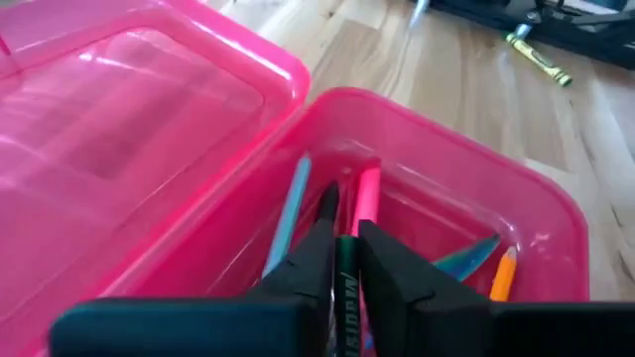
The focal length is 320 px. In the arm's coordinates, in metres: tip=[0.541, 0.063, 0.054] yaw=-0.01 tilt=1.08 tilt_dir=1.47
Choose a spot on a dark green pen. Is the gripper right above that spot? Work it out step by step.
Dark green pen: at (346, 288)
Going straight down, the gripper lands at: (325, 291)
Gap right in the picture ≈ -0.004 m
Gap up in the picture ≈ -0.022 m
Picture right, in the arm's axes = (cos(yaw), sin(yaw)) = (cos(-0.01), sin(-0.01)) = (1.000, -0.010)
Picture up, in the arm's axes = (-sin(yaw), cos(yaw)) = (0.010, 1.000)
Move = gap right × picture right + gap up × picture up = -0.004 × (1.000, -0.010) + (-0.022) × (0.010, 1.000) = (-0.004, -0.022) m
Target = tip + move = (0.541, 0.063) + (-0.004, -0.022) = (0.537, 0.041) m
Length of the move = √((-0.004)² + (-0.022)²) = 0.022 m
Lined up (within 0.02 m)? 0.022 ≥ 0.02, so no
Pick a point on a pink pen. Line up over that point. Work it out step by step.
Pink pen: at (366, 198)
Going straight down, the gripper lands at: (325, 291)
Gap right in the picture ≈ 0.017 m
Gap up in the picture ≈ 0.038 m
Picture right, in the arm's axes = (cos(yaw), sin(yaw)) = (cos(-0.01), sin(-0.01)) = (1.000, -0.010)
Picture up, in the arm's axes = (-sin(yaw), cos(yaw)) = (0.010, 1.000)
Move = gap right × picture right + gap up × picture up = 0.017 × (1.000, -0.010) + 0.038 × (0.010, 1.000) = (0.017, 0.038) m
Target = tip + move = (0.541, 0.063) + (0.017, 0.038) = (0.558, 0.101) m
Length of the move = √(0.017² + 0.038²) = 0.042 m
Already lined up (within 0.02 m)? 0.042 ≥ 0.02, so no
